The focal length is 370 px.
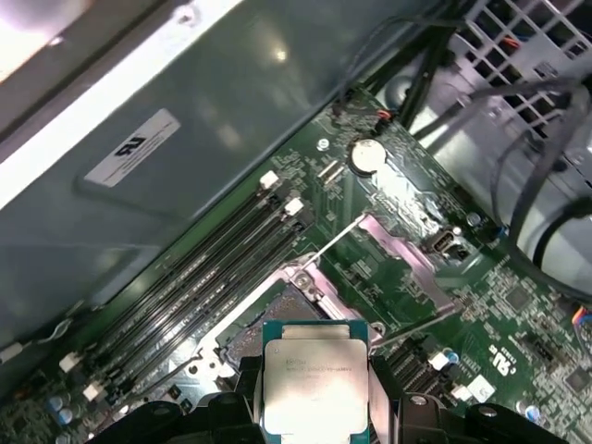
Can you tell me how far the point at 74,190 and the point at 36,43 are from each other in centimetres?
18.6

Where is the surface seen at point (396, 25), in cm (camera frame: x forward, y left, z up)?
(20.3, -5.7, 11.2)

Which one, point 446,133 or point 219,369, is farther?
point 446,133

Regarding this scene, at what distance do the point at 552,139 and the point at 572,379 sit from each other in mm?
149

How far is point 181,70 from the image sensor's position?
0.313 ft

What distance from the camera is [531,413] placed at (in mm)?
204

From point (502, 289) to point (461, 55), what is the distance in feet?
0.49

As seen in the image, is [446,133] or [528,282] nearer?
[528,282]

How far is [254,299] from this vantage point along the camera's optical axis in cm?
21.4

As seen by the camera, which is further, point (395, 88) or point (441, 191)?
point (395, 88)

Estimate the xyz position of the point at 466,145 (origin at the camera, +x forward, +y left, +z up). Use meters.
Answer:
(0.237, -0.112, 0.052)

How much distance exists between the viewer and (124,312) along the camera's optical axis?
213 millimetres

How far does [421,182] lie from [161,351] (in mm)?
183

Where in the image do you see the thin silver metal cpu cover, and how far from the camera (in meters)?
[400, 248], 0.218 meters

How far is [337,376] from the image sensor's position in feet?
0.49

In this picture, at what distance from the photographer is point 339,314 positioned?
0.21 m

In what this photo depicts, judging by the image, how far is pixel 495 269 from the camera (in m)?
0.22

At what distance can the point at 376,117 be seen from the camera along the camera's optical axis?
0.735 feet

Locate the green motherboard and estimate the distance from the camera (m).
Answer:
(481, 306), 0.216 m
